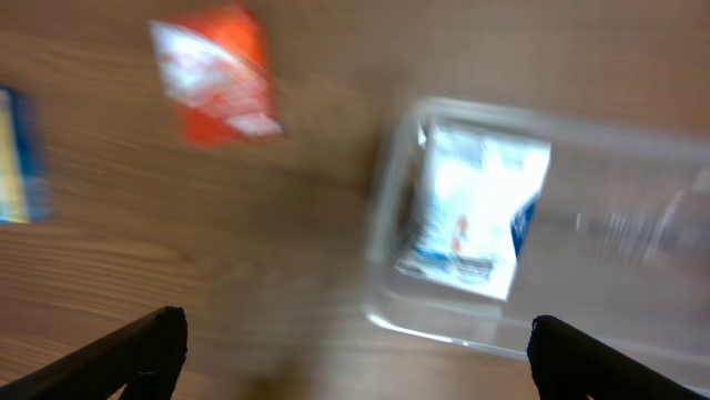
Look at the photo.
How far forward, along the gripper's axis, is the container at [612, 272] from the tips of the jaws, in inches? Roughly 6.6 in.
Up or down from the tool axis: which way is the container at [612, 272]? Move the gripper down.
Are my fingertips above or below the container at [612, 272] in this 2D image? In the 2D image, the fingertips are below the container at [612, 272].
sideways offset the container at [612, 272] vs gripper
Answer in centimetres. From here, 21.1 cm to the right.
